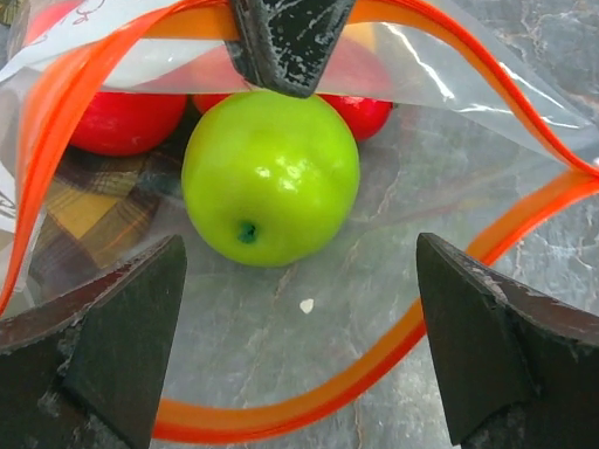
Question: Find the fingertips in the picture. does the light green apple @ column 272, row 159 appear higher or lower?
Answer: higher

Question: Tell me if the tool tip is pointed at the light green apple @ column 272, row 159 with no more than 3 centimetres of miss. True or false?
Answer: true

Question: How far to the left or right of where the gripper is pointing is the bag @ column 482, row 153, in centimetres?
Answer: 10.3 centimetres right

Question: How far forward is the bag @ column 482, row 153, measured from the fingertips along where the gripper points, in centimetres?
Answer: 9.8 centimetres

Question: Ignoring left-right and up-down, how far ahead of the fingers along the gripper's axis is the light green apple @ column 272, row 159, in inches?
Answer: 1.5 inches

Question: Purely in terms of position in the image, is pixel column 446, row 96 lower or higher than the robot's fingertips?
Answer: higher

